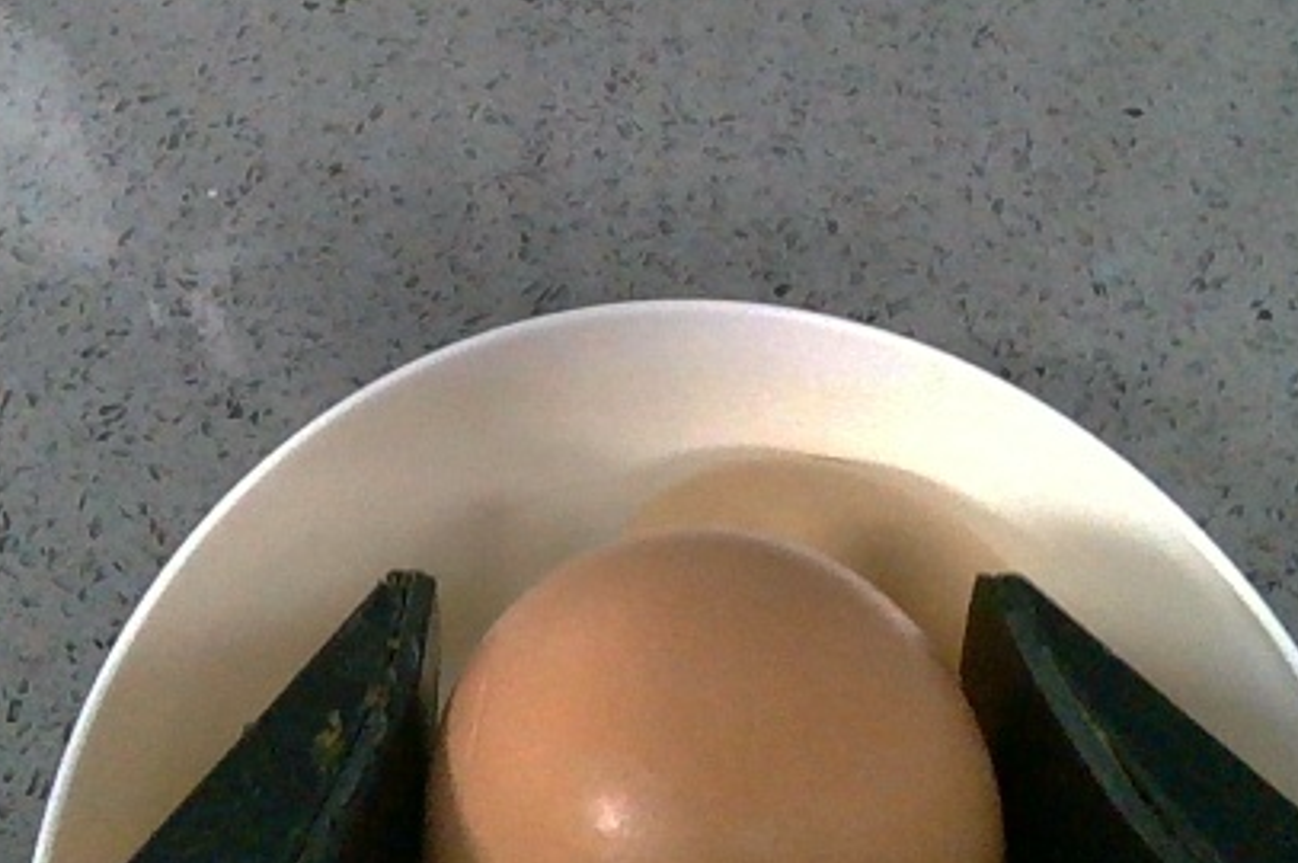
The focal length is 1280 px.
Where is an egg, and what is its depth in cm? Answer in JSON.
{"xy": [714, 810], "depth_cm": 7.6}
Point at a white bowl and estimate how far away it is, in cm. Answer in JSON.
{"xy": [500, 455], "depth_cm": 14.0}
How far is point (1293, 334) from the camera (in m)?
0.190
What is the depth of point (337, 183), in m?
0.211
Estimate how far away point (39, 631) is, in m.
0.169
